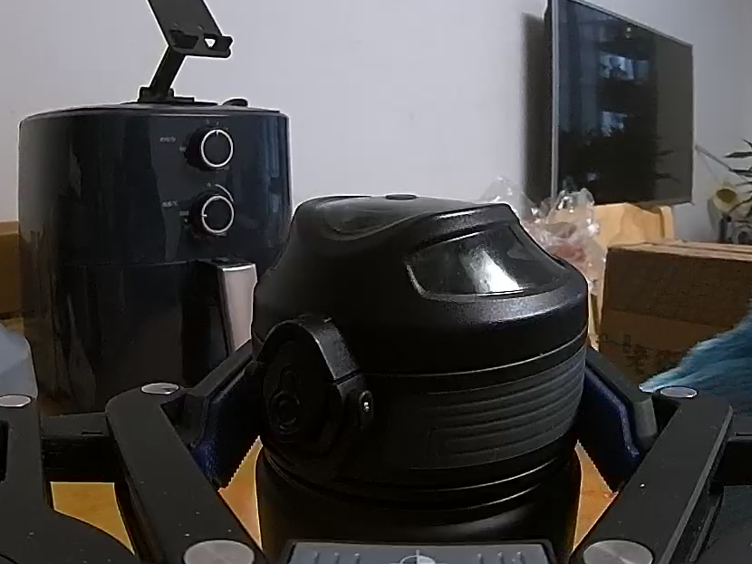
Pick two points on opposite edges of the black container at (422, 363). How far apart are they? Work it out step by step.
Real size ≈ 5.6 cm
Opposite edges: (256, 372), (584, 370)
Apparent size = √((584 − 256)² + (372 − 370)²) = 328 px
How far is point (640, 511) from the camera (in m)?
0.068
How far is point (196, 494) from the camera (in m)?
0.071
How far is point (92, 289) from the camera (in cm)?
52.2
